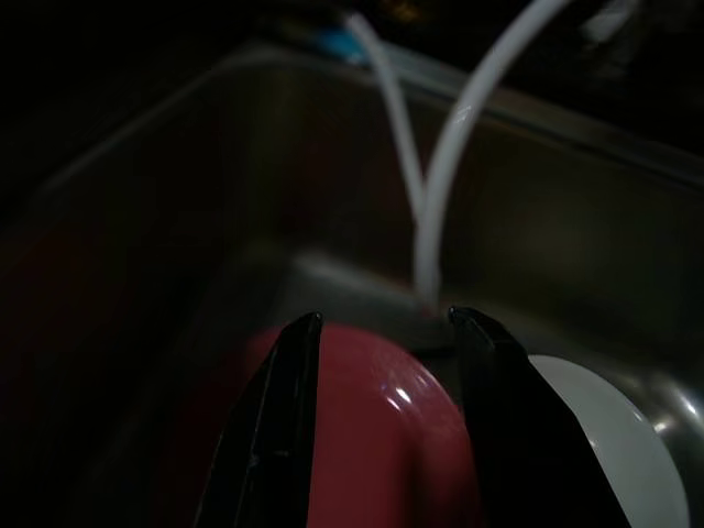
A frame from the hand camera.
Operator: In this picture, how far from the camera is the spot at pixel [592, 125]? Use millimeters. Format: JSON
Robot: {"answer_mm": 315}
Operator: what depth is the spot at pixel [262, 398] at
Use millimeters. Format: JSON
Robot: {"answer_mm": 75}
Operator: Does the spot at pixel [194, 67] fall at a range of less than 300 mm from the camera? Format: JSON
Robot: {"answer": true}
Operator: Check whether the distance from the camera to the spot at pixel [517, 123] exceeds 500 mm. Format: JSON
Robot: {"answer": false}
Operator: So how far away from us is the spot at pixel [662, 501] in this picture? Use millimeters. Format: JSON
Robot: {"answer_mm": 323}
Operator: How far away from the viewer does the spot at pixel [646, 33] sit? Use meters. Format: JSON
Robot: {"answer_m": 0.312}
